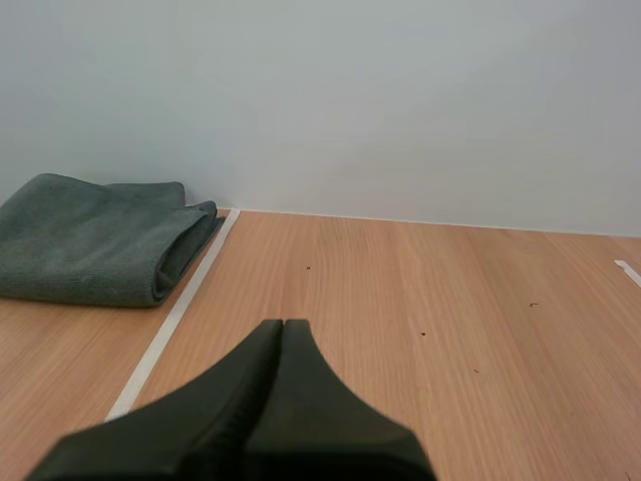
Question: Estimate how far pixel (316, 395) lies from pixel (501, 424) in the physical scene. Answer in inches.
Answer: 9.1

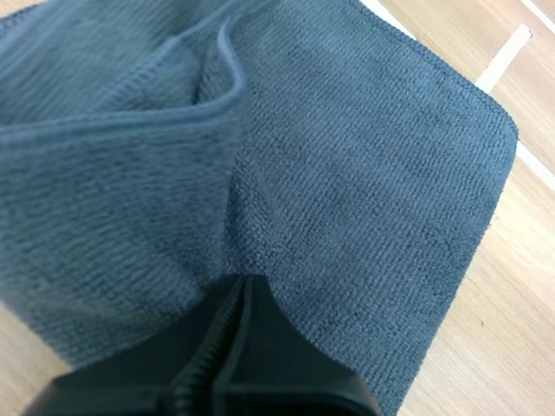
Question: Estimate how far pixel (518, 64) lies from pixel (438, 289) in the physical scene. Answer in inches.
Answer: 7.9

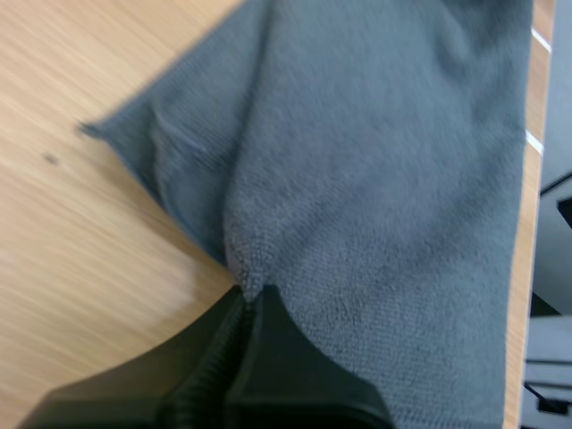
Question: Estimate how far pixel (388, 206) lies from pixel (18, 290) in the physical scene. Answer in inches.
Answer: 5.9

